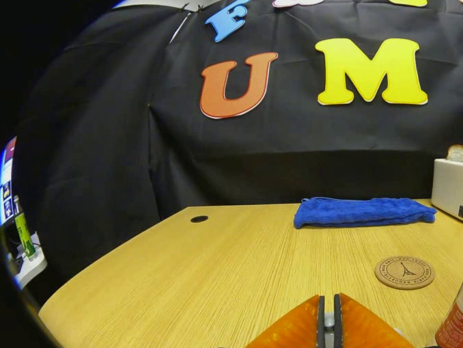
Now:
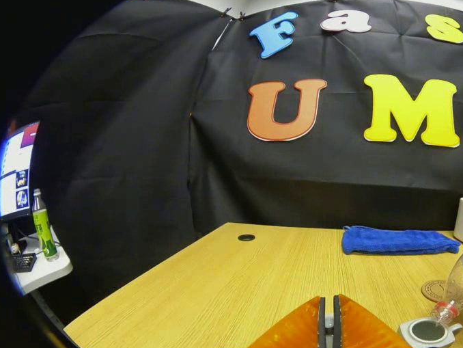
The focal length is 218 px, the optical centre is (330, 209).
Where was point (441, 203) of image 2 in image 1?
[414, 166]
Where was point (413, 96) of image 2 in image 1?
[370, 56]
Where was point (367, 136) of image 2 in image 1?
[321, 100]
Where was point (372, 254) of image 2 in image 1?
[326, 227]
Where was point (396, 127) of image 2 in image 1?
[353, 88]
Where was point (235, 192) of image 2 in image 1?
[195, 175]
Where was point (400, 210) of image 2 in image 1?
[366, 177]
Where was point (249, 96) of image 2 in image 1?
[202, 79]
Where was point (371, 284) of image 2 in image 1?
[318, 260]
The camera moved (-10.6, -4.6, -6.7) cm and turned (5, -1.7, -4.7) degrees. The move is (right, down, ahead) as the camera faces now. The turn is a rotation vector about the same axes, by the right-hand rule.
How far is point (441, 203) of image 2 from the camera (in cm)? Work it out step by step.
In image 1: (414, 166)
Lens distortion: too large to triangulate
Depth by eye ≈ 69.7 cm
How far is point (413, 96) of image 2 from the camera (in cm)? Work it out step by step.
In image 1: (370, 56)
Lens distortion: too large to triangulate
Depth by eye ≈ 63.9 cm
